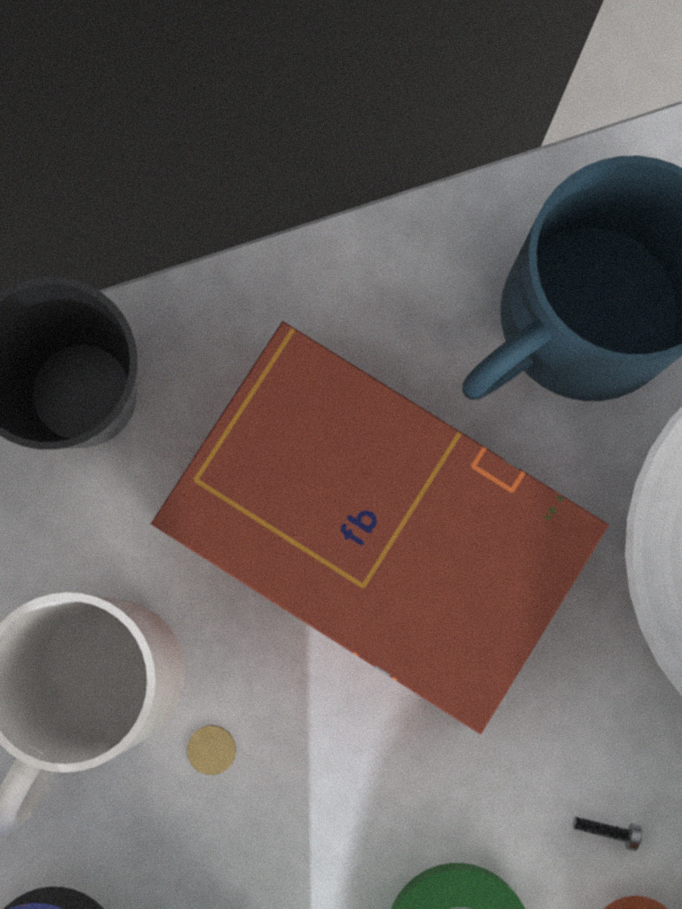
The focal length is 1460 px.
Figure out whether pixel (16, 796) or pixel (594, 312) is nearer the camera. Pixel (16, 796).
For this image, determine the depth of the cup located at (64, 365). 66.0 cm.
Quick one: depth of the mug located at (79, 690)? 64.2 cm.
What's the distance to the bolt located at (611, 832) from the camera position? 63.3 cm.
